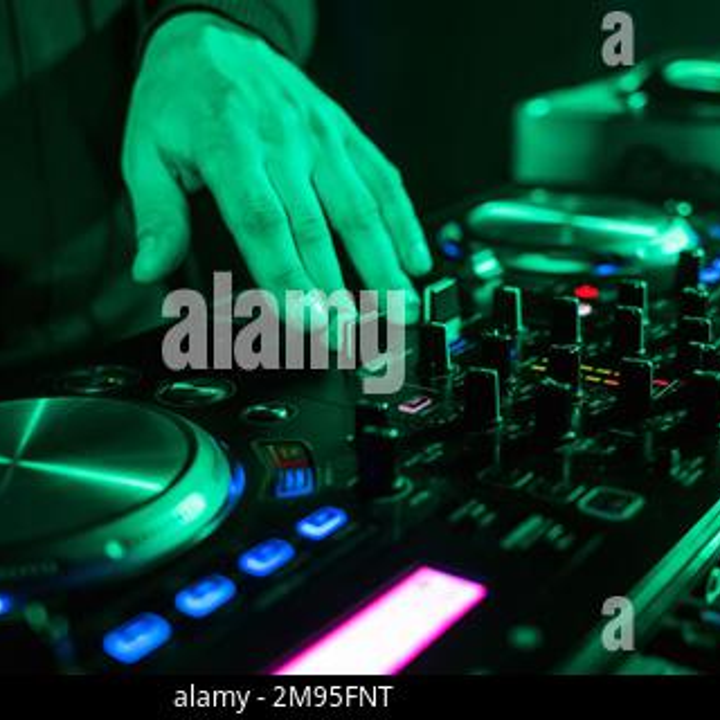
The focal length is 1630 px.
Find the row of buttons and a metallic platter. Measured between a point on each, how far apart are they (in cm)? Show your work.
Row of buttons: at (217, 588), depth ≈ 54.1 cm
Metallic platter: at (19, 498), depth ≈ 56.7 cm
Offset across the image ≈ 7.5 cm
Depth offset = 56.7 - 54.1 = 2.6 cm
Distance = √(offset across the image² + depth offset²) = √(7.5² + 2.6²) = 7.9 cm
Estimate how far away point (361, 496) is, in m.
0.595
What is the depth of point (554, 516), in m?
0.585
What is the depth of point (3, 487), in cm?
57.6
